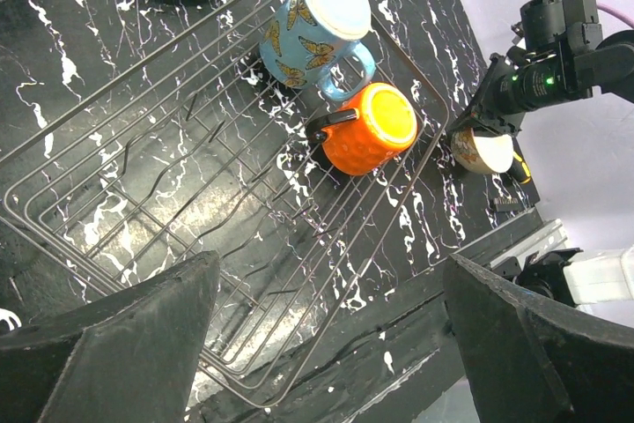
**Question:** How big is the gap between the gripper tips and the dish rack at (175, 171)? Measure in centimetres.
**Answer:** 30.4 cm

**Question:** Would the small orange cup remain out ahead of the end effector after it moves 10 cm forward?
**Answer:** yes

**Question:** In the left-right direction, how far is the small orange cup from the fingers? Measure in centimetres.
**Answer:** right by 3.6 cm

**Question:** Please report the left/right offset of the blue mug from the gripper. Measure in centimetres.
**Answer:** left by 1.5 cm

